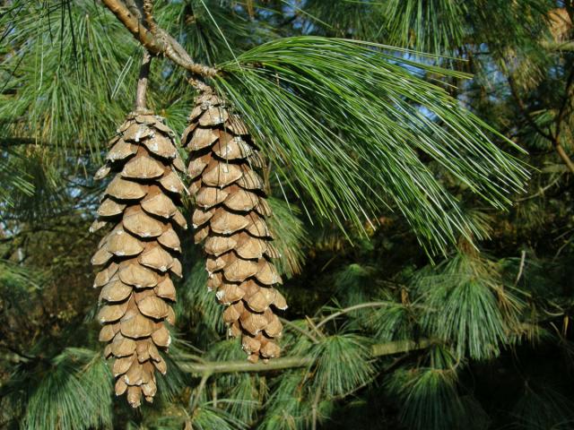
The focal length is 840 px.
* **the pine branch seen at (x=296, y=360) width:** 1.3 cm
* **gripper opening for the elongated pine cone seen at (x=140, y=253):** 5.4 cm
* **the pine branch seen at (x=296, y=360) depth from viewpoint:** 120.7 cm
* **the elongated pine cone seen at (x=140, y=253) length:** 19.5 cm
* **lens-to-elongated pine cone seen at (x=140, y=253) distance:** 55.8 cm
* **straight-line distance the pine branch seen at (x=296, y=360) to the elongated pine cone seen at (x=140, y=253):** 68.4 cm
